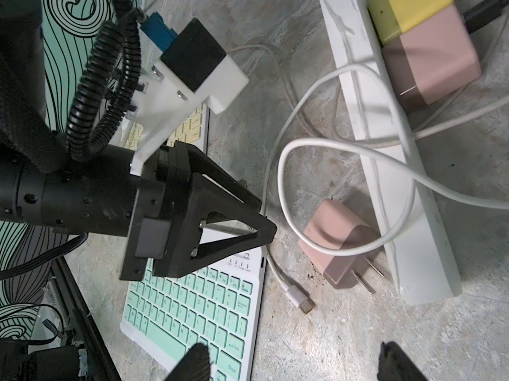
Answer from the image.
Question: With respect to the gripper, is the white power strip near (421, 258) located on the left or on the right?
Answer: Right for the white power strip near (421, 258).

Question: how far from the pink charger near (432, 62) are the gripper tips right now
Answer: Looks like 165 millimetres.

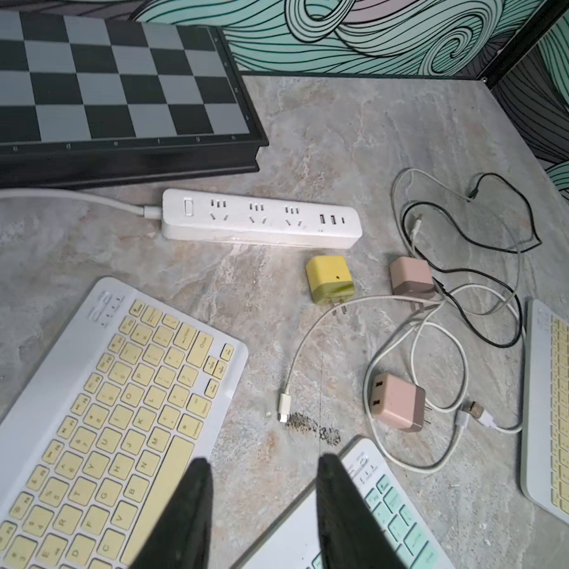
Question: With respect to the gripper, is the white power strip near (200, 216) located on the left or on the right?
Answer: Left for the white power strip near (200, 216).

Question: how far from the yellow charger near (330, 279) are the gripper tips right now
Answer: Looks like 258 millimetres.

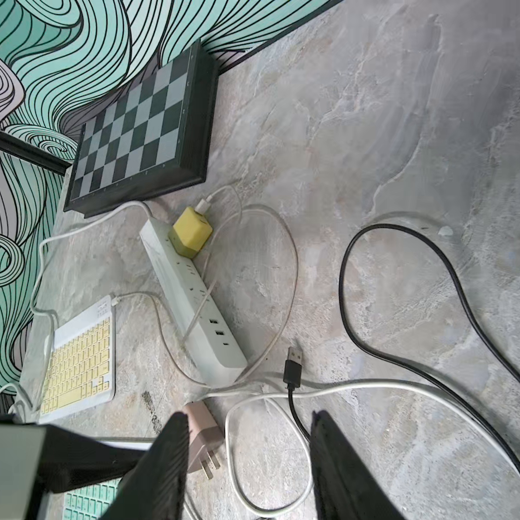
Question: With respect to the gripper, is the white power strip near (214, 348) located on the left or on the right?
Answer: Left for the white power strip near (214, 348).

